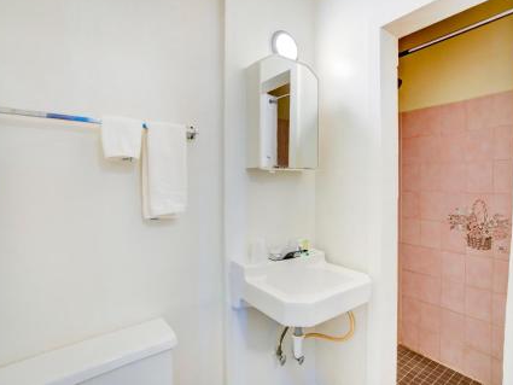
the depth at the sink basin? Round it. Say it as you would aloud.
One hundred twenty-nine centimetres.

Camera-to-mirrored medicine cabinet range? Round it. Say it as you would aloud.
One hundred forty-three centimetres.

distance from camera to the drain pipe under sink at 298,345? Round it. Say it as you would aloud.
One hundred thirty-four centimetres.

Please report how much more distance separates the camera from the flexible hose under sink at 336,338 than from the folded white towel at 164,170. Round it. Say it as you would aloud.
Thirty centimetres.

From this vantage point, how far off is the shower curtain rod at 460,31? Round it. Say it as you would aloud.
One hundred sixty-five centimetres.

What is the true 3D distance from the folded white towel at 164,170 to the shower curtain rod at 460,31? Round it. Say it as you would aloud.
One hundred forty-nine centimetres.

